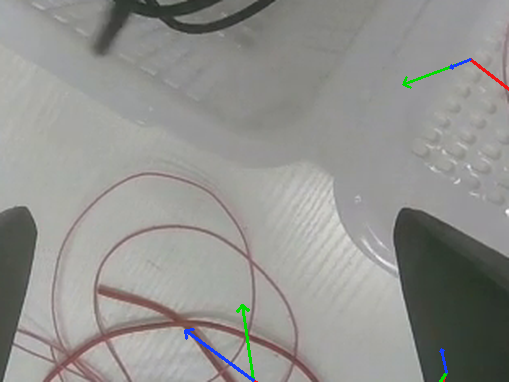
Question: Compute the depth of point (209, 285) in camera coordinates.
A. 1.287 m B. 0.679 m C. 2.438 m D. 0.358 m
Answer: D

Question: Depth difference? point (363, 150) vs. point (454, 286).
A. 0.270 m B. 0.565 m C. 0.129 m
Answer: C

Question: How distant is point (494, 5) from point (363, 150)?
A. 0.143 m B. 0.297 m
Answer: A

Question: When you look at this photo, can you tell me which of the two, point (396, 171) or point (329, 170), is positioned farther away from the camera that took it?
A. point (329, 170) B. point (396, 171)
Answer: B

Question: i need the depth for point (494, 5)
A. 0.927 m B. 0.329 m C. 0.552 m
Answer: B

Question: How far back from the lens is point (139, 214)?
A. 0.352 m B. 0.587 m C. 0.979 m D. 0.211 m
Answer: A

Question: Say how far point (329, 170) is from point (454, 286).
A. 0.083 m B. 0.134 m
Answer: B

